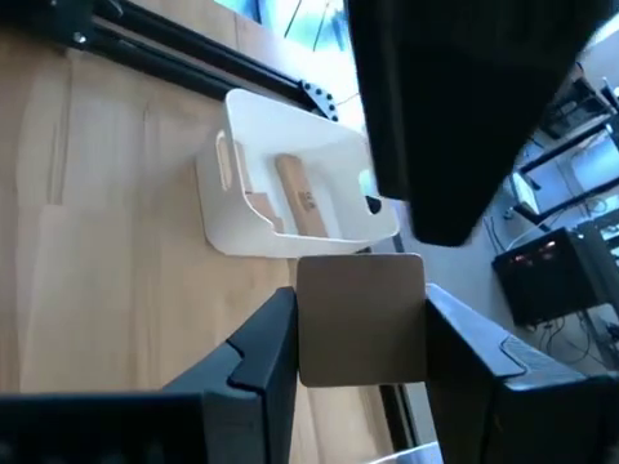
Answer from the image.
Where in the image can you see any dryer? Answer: I can't see the dryer here.
Find the real distance, not the image one, between the pale wooden block at (361, 320) and the point at (556, 215). Answer in m. Answer: 4.23 m or so.
Estimate depth: the point at (596, 347). Answer in m. Answer: The camera is 2.99 m from the point at (596, 347).
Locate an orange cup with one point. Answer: This photo doesn't show any orange cup.
What's the z-distance of the point at (363, 375) from the camera? Answer in m. Answer: It's 0.09 m away.
